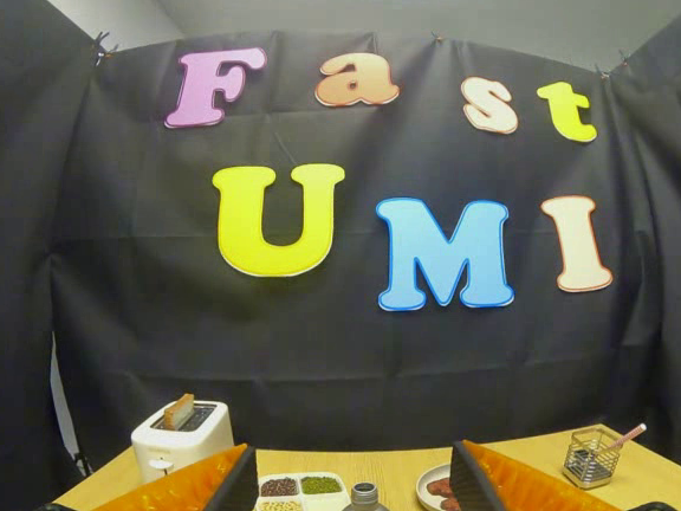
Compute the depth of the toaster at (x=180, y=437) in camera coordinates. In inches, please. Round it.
18

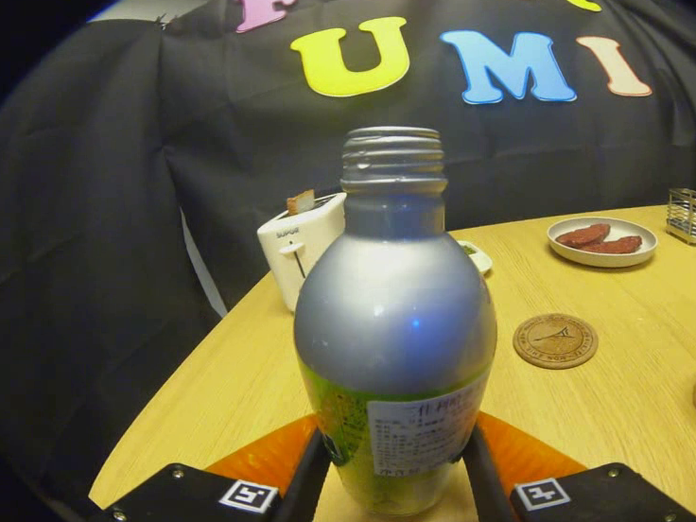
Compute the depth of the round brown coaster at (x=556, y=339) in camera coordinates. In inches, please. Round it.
10

